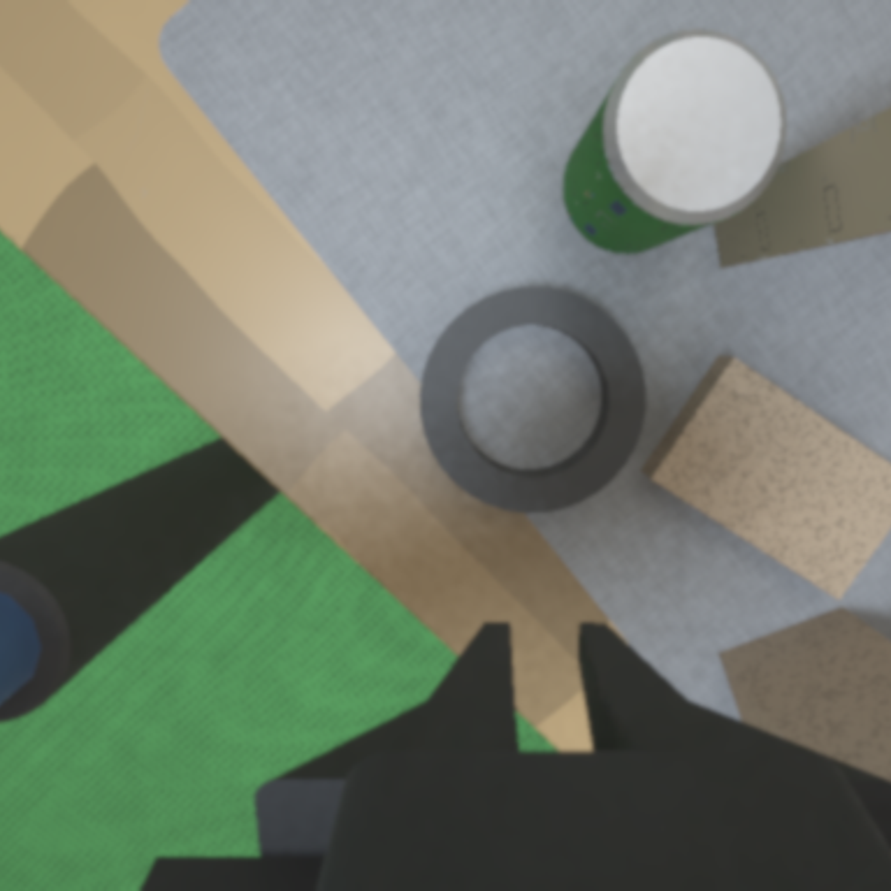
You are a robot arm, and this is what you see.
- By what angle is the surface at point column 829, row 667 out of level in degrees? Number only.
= 90
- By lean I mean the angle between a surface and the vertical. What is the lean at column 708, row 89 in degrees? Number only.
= 90
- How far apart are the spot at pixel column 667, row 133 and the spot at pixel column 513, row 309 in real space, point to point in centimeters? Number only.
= 12.3
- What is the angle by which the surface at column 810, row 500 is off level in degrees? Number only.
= 0
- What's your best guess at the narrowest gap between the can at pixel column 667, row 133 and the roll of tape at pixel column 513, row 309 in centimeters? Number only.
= 2.7
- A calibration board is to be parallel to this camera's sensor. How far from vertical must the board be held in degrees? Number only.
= 81
